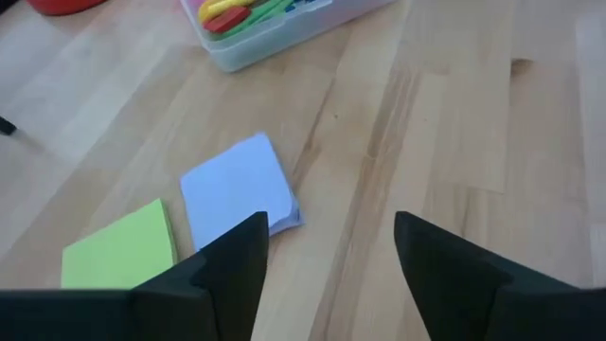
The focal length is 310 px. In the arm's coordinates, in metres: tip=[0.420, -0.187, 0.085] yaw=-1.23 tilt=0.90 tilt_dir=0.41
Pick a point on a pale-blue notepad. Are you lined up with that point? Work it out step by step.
Pale-blue notepad: at (238, 190)
Spot straight below the gripper: (336, 281)
Error right in the picture ≈ -0.065 m
Error up in the picture ≈ 0.059 m
Picture right, in the arm's axes = (cos(yaw), sin(yaw)) = (cos(-1.23), sin(-1.23)) = (0.334, -0.942)
Picture up, in the arm's axes = (-sin(yaw), cos(yaw)) = (0.942, 0.334)
Move = error right * picture right + error up * picture up = -0.065 * (0.334, -0.942) + 0.059 * (0.942, 0.334) = (0.034, 0.081) m
New position = tip + move = (0.420, -0.187) + (0.034, 0.081) = (0.454, -0.106) m
Distance to move = sqrt(0.034^2 + 0.081^2) = 0.088 m
Lined up (within 0.02 m)? 0.088 >= 0.02, so no
